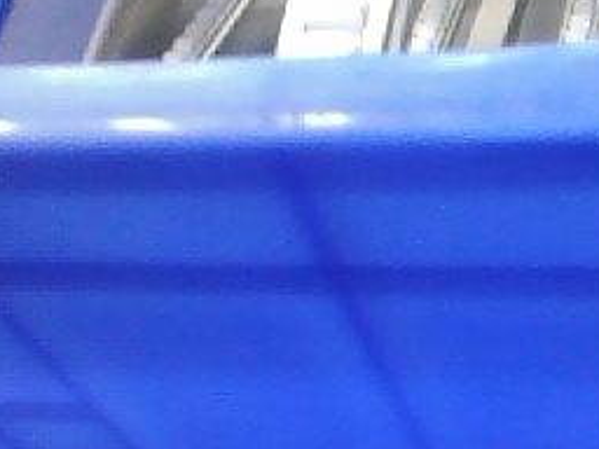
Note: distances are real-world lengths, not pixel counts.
The spot at 122,148 and the spot at 50,106 sit about 15 millimetres from each other.
Looking through the camera, the spot at 50,106 is about 156 millimetres away.
Ranking the spot at 10,288 and the spot at 298,5 by depth, the farther comes out as the spot at 298,5.
In this image, the depth of the spot at 118,396 is roughly 201 millimetres.
